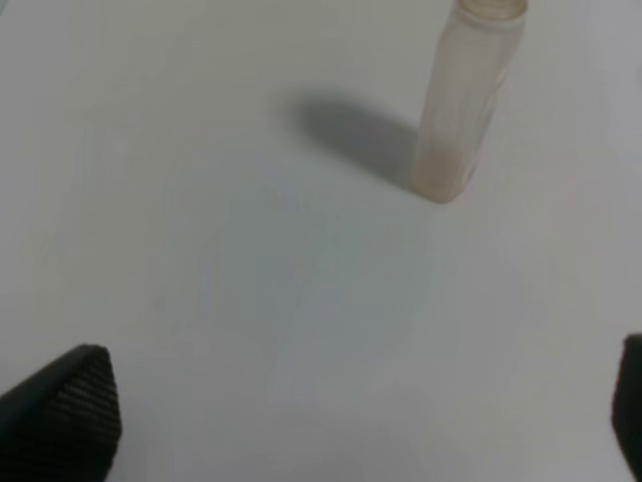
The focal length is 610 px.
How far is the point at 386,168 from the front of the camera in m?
0.49

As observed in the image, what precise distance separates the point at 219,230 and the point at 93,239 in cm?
8.6

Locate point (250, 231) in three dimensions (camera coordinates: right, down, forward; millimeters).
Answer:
(-55, -10, 440)

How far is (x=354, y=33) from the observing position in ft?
1.95

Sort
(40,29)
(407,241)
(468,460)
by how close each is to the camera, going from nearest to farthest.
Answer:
(468,460), (407,241), (40,29)

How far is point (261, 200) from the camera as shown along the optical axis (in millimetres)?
458

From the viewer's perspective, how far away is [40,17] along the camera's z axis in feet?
1.87

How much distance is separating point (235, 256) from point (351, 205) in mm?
98

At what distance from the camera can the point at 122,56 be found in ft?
1.79

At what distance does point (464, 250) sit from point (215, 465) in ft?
0.74

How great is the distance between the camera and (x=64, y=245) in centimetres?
42.2

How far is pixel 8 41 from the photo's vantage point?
54.6cm

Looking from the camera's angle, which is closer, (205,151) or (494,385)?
(494,385)

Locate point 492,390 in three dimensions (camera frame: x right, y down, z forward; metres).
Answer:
(0.103, 0.090, 0.381)

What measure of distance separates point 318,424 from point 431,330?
0.10 m

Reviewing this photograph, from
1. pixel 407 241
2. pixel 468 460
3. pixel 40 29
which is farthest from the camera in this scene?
pixel 40 29

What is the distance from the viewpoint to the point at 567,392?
38.4cm

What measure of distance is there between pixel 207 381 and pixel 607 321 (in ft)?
0.88

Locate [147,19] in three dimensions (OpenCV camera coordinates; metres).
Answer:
(-0.169, -0.213, 0.581)

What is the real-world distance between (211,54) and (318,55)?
98 mm

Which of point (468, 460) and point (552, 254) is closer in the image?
point (468, 460)

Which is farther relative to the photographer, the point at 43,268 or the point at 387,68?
the point at 387,68

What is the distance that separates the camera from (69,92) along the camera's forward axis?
511mm
